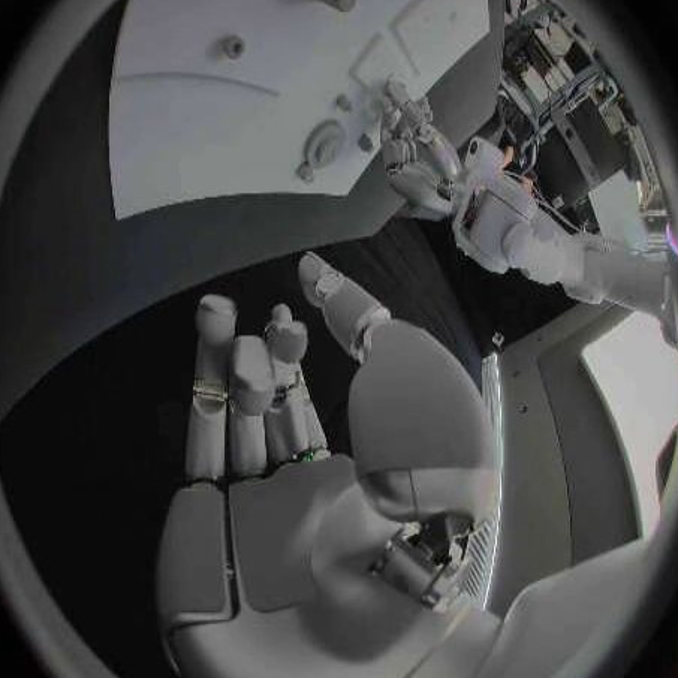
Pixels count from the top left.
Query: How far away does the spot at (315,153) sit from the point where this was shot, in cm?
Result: The camera sees the spot at (315,153) at a depth of 21.3 cm.
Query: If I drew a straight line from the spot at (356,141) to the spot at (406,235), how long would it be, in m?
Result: From the spot at (356,141) to the spot at (406,235) it is 1.998 m.
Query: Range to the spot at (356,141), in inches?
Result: From where the picture was taken, the spot at (356,141) is about 10.1 in away.
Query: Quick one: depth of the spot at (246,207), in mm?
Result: Along the camera's viewing axis, the spot at (246,207) is 232 mm out.
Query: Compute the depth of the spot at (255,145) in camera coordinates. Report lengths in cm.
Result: Along the camera's viewing axis, the spot at (255,145) is 16.2 cm out.
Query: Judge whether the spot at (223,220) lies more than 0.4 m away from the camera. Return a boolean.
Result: False
